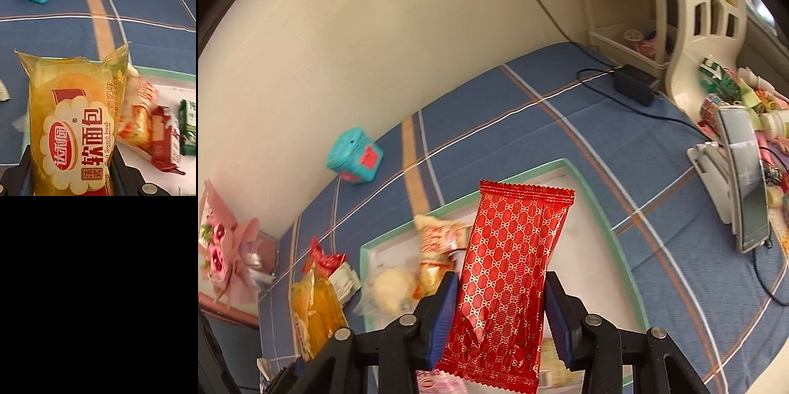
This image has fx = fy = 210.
Q1. How far is the blue-checked table at pixel (154, 15) from the yellow bread packet at pixel (75, 132) (centimetres)? Leave out the unit.
A1. 35.3

Q2. Let me know whether the surface at (14, 108) is farther from the camera than 34 cm. Yes or no?
A2. No.

Q3. Pick the farther one: the blue-checked table at pixel (154, 15) or the yellow bread packet at pixel (75, 132).
A3. blue-checked table

Q4. More than 11 cm between the camera and the surface at (126, 100)? Yes or no?
A4. Yes.

Q5. Distance of the surface at (148, 7) from the lens (centimetres)? Leave out the unit.
A5. 37.9

